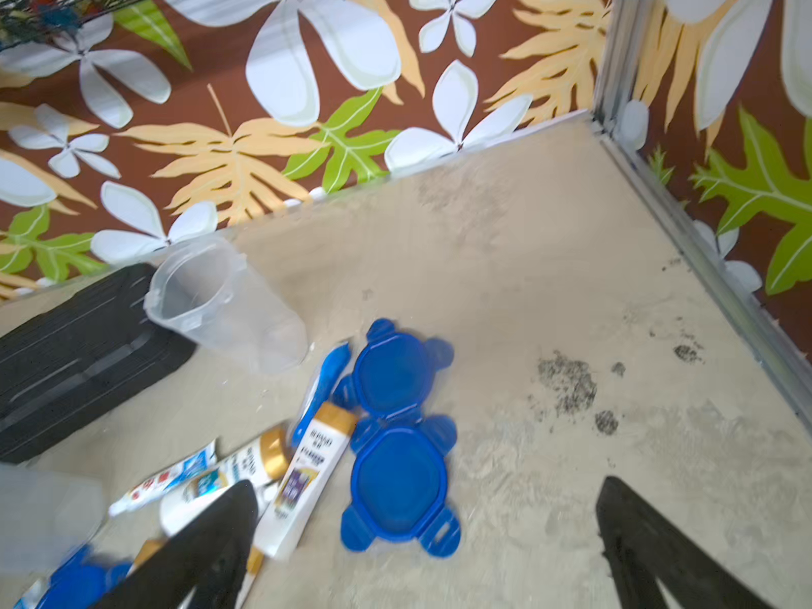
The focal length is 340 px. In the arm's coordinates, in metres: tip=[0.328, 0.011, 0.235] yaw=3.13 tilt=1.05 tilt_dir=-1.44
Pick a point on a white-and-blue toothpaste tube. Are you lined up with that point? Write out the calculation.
White-and-blue toothpaste tube: at (164, 480)
Where the gripper would land, going straight down: (488, 524)
Gap right in the image: about -0.315 m
Gap up in the image: about 0.031 m
Image right, in the arm's axes = (cos(yaw), sin(yaw)) = (cos(3.13), sin(3.13)) = (-1.000, 0.012)
Image up, in the arm's axes = (-sin(yaw), cos(yaw)) = (-0.012, -1.000)
Move = gap right * image right + gap up * image up = -0.315 * (-1.000, 0.012) + 0.031 * (-0.012, -1.000) = (0.315, -0.035) m
Target = tip + move = (0.328, 0.011) + (0.315, -0.035) = (0.643, -0.024) m
Length of the move = sqrt(0.315^2 + (-0.035)^2) = 0.317 m
Lined up (within 0.02 m)? 0.317 >= 0.02, so no
